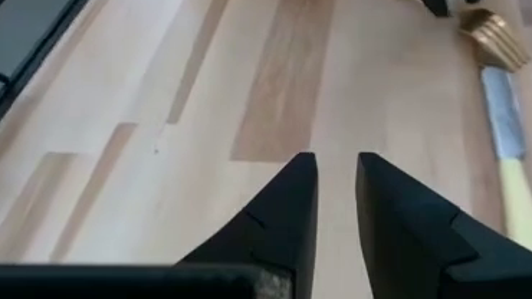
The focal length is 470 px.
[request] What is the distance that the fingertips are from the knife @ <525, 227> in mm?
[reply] 154 mm
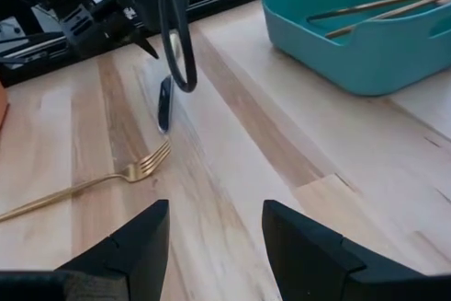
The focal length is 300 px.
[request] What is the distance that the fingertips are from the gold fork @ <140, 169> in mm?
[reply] 181 mm
